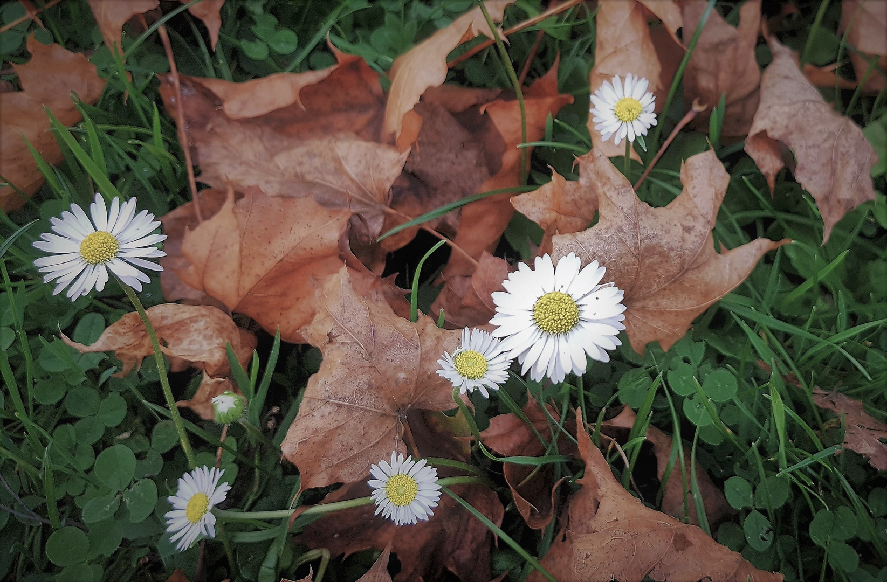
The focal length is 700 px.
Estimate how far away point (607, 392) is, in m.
0.156
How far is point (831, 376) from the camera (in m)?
0.157
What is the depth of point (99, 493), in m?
0.146
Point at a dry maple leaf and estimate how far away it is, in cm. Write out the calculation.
Location: (295, 136)
Opposite edges: (167, 108), (404, 161)
Apparent size = sqrt((404 - 167)^2 + (161 - 108)^2) = 243 px
Actual size: about 5.6 cm
Depth = focal length * actual size / apparent size = 700 * 5.6 / 243 = 16.1 cm
